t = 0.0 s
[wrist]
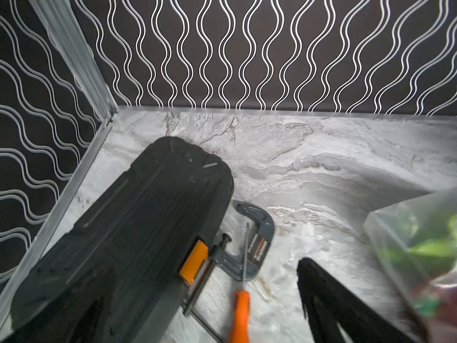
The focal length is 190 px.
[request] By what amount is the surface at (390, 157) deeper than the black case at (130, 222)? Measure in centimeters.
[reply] 15.7 centimetres
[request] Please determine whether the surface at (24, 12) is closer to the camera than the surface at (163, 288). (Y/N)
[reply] N
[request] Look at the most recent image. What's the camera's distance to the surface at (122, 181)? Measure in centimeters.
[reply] 23.5 centimetres
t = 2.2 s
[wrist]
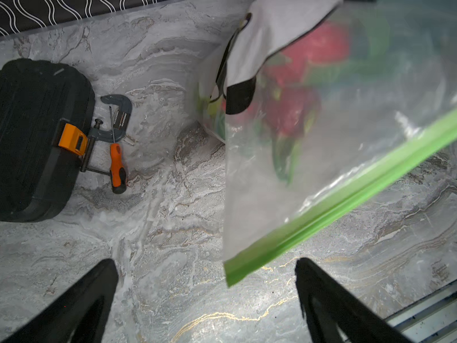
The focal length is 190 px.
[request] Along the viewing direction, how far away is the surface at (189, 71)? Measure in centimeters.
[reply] 40.4 centimetres
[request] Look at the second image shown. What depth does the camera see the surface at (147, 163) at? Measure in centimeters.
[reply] 34.2 centimetres
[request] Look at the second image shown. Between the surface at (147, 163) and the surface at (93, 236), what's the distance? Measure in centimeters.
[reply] 14.2 centimetres
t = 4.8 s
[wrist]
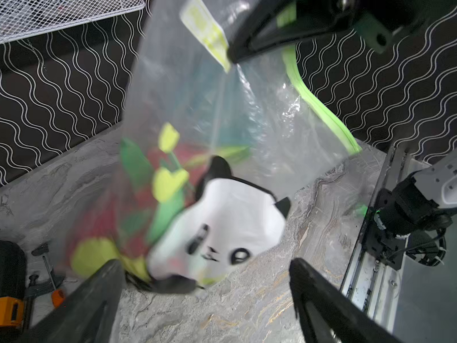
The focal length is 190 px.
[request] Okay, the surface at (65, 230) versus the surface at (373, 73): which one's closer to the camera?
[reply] The surface at (65, 230)
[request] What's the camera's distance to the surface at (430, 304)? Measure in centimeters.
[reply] 43.0 centimetres
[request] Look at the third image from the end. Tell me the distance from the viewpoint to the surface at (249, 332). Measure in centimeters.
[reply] 21.7 centimetres
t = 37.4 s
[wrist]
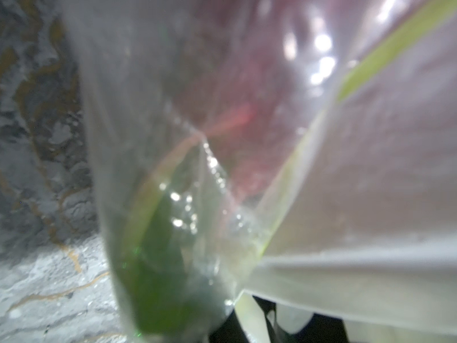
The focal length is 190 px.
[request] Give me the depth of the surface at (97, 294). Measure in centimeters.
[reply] 10.3 centimetres
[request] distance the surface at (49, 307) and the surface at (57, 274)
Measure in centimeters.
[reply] 2.1 centimetres
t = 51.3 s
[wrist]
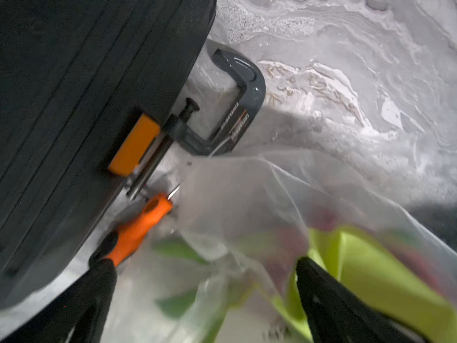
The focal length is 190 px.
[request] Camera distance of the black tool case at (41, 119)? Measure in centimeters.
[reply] 9.0 centimetres
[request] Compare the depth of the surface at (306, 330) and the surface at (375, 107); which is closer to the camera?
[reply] The surface at (306, 330)
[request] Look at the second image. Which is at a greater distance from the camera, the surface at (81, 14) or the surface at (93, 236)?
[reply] The surface at (81, 14)
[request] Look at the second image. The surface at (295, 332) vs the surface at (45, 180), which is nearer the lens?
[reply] The surface at (45, 180)
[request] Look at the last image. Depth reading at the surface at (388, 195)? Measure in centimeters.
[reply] 23.0 centimetres
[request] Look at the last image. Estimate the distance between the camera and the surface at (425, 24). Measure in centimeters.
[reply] 21.9 centimetres
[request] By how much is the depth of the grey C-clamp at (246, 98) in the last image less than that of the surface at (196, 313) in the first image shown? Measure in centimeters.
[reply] 5.1 centimetres
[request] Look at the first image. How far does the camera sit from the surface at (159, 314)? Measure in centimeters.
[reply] 17.3 centimetres
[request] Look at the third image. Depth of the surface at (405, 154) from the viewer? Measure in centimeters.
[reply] 68.5 centimetres
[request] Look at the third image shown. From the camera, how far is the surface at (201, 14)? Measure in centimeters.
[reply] 12.7 centimetres
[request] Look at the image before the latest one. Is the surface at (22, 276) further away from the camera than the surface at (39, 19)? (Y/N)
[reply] Y
